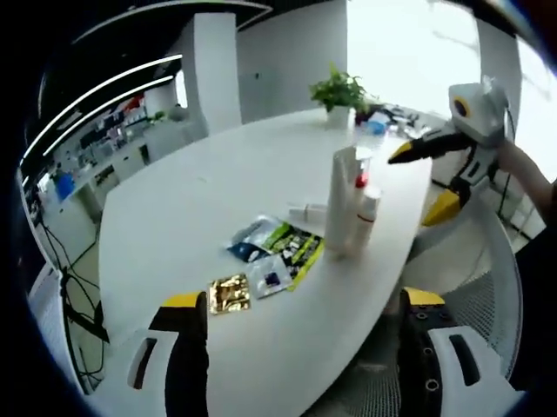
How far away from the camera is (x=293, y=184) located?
48.2 centimetres

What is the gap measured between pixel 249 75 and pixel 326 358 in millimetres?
3533

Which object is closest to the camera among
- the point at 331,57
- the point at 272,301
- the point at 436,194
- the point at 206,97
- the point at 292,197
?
the point at 272,301

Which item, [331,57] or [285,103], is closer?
[331,57]

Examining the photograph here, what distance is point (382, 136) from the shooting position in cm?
85.1

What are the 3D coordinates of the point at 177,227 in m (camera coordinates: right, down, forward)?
(-0.281, 0.031, 0.373)

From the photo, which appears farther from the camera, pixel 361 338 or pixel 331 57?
pixel 331 57

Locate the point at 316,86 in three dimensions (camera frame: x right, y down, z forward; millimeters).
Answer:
(122, -781, 931)

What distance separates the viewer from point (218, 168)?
23.34 inches

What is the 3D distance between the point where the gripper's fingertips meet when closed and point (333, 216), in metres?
0.129

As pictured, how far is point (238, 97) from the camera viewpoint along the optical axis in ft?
7.895

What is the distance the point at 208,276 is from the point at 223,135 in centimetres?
92.5

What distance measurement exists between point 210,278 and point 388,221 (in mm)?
363

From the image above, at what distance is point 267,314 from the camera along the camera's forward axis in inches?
9.07

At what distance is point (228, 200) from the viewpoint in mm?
443

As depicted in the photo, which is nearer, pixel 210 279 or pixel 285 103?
pixel 210 279

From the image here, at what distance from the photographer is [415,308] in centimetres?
7.6

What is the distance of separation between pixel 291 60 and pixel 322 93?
6.407 feet

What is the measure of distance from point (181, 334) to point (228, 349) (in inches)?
7.33

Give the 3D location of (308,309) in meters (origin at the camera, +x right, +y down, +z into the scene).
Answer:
(0.017, 0.134, 0.234)

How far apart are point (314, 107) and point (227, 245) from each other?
268.3cm

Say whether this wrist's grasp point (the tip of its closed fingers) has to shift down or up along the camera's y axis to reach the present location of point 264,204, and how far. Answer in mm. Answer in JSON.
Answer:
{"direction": "up", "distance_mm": 72}

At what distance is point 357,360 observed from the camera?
0.568 feet

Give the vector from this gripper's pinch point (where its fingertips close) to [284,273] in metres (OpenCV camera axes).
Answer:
(-0.017, 0.042, 0.154)

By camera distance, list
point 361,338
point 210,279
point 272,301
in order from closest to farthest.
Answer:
point 361,338 < point 272,301 < point 210,279

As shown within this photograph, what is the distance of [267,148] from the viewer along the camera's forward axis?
717 mm

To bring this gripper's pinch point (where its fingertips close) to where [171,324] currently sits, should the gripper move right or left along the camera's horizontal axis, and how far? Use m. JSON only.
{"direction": "left", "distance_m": 0.057}
